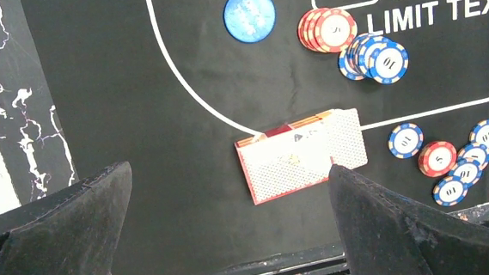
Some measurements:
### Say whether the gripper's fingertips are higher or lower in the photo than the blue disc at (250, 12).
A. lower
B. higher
A

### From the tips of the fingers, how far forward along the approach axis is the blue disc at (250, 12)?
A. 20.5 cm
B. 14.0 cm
A

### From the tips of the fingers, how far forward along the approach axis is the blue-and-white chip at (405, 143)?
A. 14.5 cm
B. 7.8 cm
A

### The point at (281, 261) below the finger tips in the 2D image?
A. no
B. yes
B

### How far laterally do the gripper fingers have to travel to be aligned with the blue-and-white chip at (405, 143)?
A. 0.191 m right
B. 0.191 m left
A

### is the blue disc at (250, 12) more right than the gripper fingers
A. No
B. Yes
B

